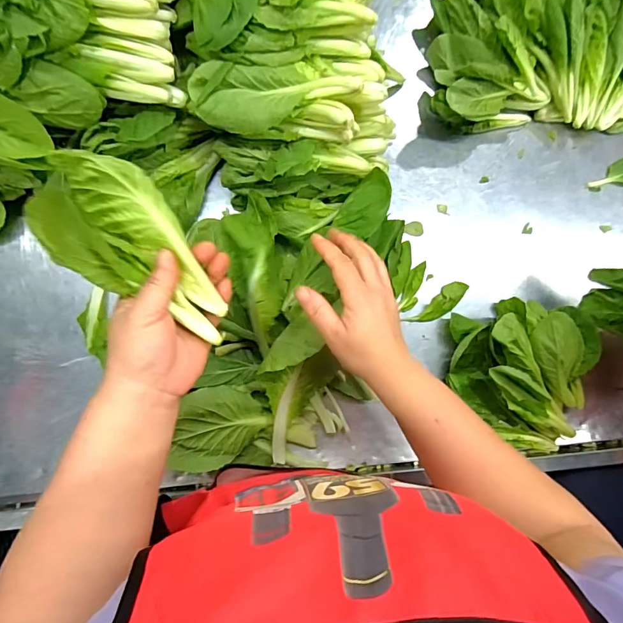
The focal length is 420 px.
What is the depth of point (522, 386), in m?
0.49
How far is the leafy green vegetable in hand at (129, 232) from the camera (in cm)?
32.7
